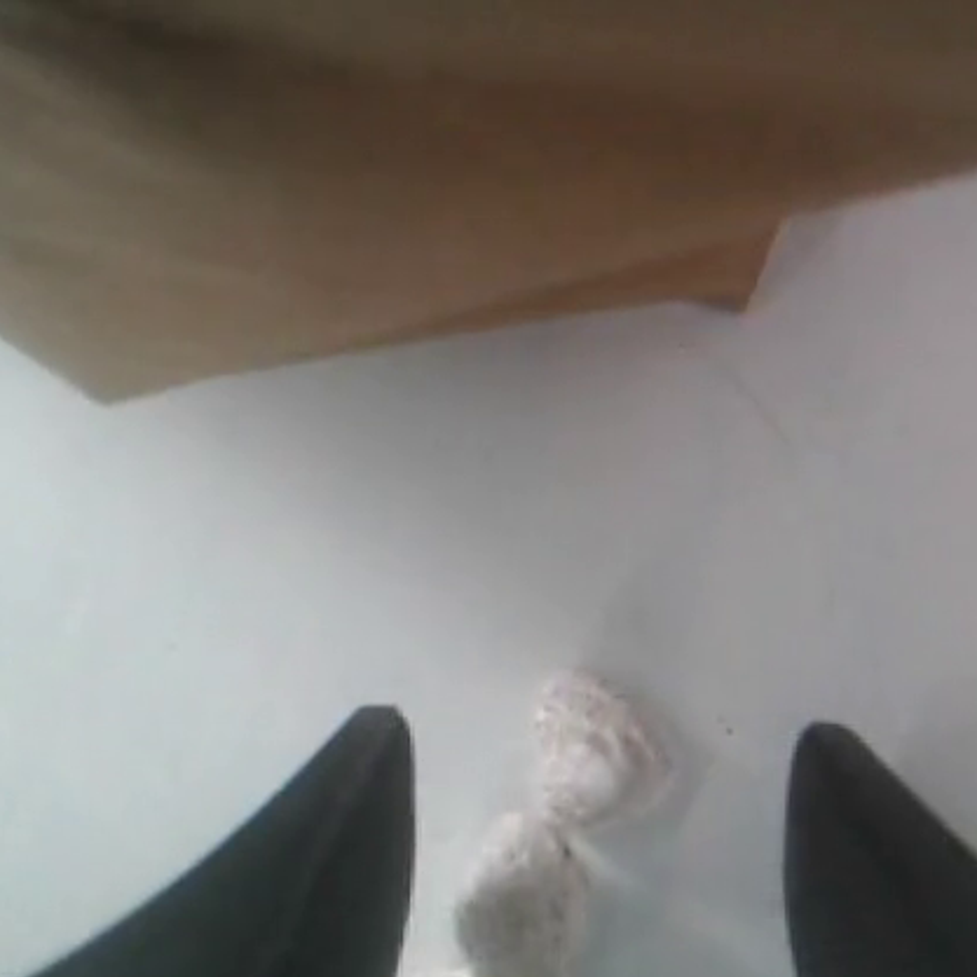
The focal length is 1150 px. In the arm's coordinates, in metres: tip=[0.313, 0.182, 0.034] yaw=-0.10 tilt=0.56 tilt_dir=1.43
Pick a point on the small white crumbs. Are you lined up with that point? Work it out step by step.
Small white crumbs: at (530, 882)
Spot straight below the gripper: (597, 810)
Error right in the image ≈ -0.007 m
Error up in the image ≈ -0.008 m
Image right, in the arm's axes = (cos(yaw), sin(yaw)) = (cos(-0.10), sin(-0.10)) = (0.995, -0.100)
Image up, in the arm's axes = (-sin(yaw), cos(yaw)) = (0.100, 0.995)
Move = error right × image right + error up × image up = -0.007 × (0.995, -0.100) + (-0.008) × (0.100, 0.995) = (-0.008, -0.007) m
Goal = tip + move = (0.313, 0.182) + (-0.008, -0.007) = (0.305, 0.175) m
Distance to move = √((-0.008)² + (-0.007)²) = 0.011 m
Lined up (within 0.02 m)? 0.011 < 0.02, so yes
